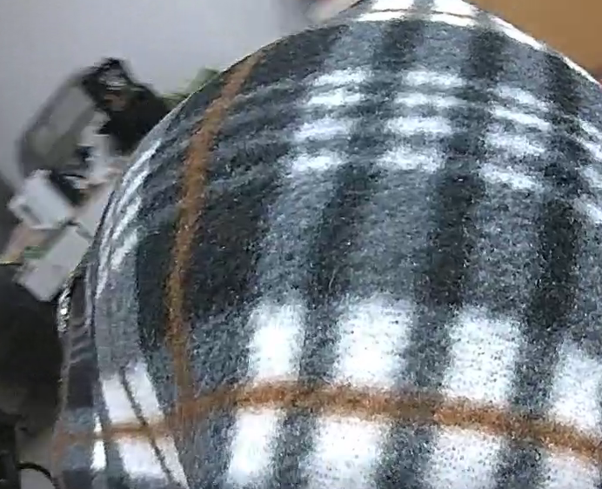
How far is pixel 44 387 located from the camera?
2.171 meters

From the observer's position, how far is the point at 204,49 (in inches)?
70.47

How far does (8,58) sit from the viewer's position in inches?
71.77

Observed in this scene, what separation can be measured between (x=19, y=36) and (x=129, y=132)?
75.0 cm

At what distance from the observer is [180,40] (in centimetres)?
178.1

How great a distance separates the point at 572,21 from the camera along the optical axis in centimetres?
158.5

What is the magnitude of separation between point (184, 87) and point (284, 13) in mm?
429

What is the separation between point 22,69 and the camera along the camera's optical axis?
1847 mm

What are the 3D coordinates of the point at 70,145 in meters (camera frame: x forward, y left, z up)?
(1.896, 0.875, 0.420)

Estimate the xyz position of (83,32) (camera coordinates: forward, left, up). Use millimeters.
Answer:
(1776, 813, 828)

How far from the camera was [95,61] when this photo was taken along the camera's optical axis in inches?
72.07

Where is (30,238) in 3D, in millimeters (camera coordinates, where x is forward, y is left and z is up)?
(1840, 1013, 86)

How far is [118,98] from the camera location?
5.123 ft

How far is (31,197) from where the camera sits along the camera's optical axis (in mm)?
1711

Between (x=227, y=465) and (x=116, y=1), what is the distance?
2010 mm
